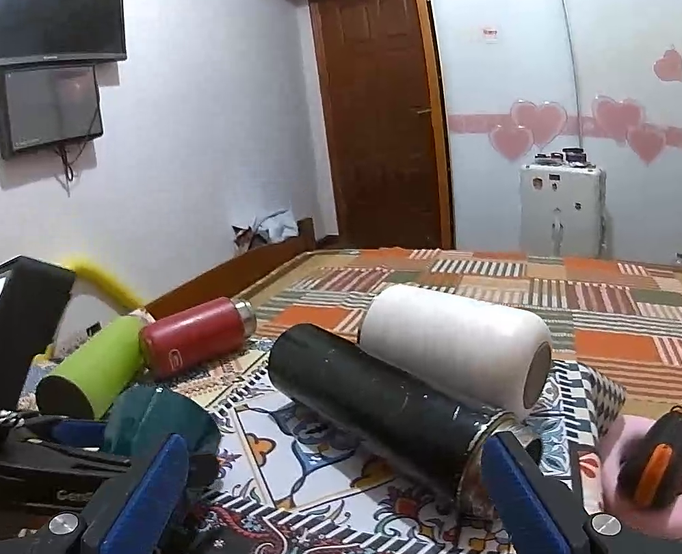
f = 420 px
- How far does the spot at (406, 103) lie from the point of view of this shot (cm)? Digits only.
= 264.4
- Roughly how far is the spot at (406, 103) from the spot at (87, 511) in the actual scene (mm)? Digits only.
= 2891
